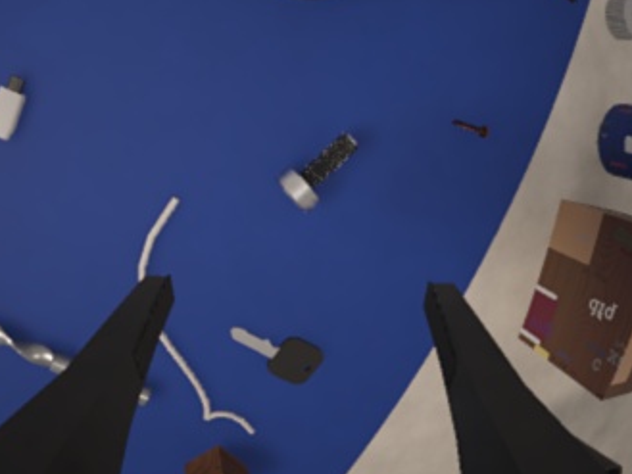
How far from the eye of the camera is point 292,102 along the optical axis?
8.26 inches

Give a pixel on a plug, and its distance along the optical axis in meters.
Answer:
(6, 108), 0.169 meters

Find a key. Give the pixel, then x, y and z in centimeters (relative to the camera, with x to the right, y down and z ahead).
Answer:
(285, 355), at (-1.7, 6.7, 24.8)

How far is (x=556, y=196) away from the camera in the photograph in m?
0.274

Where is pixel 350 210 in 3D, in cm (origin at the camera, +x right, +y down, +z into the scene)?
(1.8, -1.4, 23.4)

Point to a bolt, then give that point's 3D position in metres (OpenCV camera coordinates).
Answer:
(316, 171), at (0.000, -0.030, 0.208)

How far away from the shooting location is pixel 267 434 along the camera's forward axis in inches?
10.51

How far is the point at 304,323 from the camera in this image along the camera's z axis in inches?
9.76

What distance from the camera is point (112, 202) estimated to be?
202 millimetres

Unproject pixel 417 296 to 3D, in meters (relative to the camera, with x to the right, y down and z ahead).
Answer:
(0.060, 0.036, 0.262)

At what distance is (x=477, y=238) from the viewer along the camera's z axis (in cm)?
26.2

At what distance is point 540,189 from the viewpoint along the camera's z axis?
26.8 centimetres

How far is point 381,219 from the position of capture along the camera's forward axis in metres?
0.241
